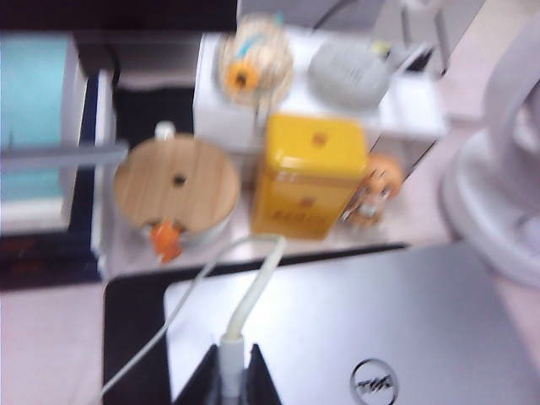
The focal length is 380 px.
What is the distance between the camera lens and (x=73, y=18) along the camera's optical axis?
0.813ft

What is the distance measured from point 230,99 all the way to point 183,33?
0.223 ft

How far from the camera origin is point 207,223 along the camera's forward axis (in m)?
0.317

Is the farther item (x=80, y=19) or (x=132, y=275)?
(x=132, y=275)

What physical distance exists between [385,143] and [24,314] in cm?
35.8

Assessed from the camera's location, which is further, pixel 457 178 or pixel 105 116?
pixel 457 178

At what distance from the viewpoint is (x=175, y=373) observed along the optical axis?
0.307 m

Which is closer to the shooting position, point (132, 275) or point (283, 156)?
point (283, 156)

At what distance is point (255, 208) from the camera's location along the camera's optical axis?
37.5 cm

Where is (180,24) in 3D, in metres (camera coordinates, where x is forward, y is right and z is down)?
(0.268, -0.065, -0.123)

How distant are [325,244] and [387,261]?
0.066 meters

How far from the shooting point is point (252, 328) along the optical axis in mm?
333

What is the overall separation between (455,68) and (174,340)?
1.900 feet

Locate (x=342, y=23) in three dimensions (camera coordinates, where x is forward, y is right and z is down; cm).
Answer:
(47.3, 8.4, -21.8)

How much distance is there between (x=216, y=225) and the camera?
32.1cm

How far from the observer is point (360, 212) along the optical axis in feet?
1.289

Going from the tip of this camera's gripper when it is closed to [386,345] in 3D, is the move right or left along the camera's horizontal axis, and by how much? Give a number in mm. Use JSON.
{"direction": "right", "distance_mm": 109}

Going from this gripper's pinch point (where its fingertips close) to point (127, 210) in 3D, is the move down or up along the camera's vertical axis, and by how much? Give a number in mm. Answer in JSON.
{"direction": "up", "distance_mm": 30}

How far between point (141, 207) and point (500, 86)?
13.24 inches

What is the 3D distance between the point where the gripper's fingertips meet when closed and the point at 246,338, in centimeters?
24.7

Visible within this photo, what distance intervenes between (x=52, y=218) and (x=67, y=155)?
5.4cm

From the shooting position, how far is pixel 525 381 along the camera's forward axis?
0.353 meters

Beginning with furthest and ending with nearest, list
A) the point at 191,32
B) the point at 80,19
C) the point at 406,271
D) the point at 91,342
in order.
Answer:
the point at 406,271
the point at 91,342
the point at 191,32
the point at 80,19

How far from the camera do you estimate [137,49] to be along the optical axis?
0.470 m

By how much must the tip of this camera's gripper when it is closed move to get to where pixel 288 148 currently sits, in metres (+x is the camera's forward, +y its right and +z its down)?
(0.208, 0.020, -0.079)

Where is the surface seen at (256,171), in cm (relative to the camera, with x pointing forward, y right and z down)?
(40.6, -2.0, -3.1)

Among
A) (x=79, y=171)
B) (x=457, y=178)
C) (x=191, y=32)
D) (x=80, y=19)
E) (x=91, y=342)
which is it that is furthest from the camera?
(x=457, y=178)
